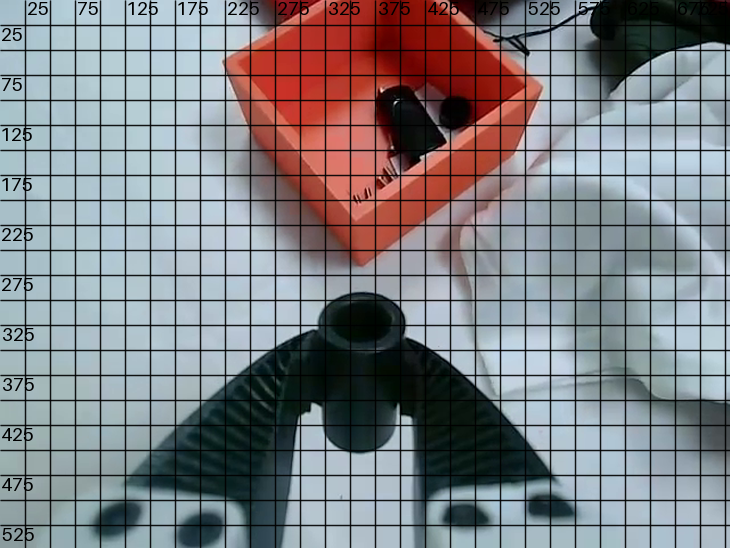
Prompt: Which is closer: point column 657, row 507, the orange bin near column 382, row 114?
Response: point column 657, row 507

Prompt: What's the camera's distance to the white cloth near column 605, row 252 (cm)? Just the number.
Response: 20.5

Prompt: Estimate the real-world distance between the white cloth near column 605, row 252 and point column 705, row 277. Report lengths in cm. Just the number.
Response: 3.5

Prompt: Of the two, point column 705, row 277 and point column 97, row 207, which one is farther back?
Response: point column 97, row 207

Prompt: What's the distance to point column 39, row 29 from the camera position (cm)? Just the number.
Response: 30.0

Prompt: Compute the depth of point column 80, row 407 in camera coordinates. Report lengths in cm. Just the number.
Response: 22.5

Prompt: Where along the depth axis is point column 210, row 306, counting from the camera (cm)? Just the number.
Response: 23.8

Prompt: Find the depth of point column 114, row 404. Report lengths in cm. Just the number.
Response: 22.5

